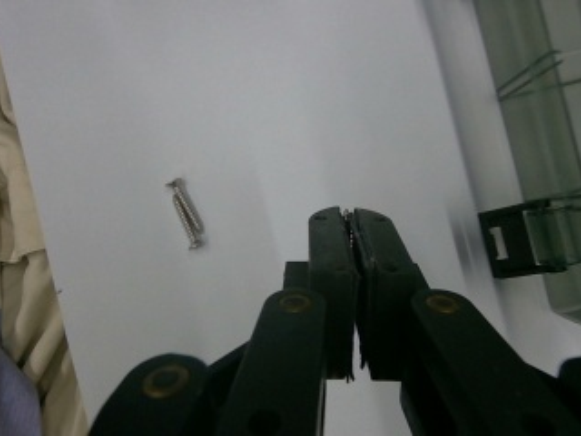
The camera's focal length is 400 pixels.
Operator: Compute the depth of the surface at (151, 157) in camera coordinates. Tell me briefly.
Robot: Seen from the camera, the surface at (151, 157) lies at a depth of 0.173 m.
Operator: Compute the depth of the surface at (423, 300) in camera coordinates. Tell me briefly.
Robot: Seen from the camera, the surface at (423, 300) lies at a depth of 0.072 m.
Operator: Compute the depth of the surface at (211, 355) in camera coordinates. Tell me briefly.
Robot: Seen from the camera, the surface at (211, 355) lies at a depth of 0.171 m.
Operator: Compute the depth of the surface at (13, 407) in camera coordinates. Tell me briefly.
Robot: Seen from the camera, the surface at (13, 407) lies at a depth of 0.220 m.
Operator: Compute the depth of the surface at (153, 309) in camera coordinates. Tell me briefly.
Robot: Seen from the camera, the surface at (153, 309) lies at a depth of 0.172 m.
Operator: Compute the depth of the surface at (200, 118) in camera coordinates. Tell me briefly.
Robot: Seen from the camera, the surface at (200, 118) lies at a depth of 0.172 m.
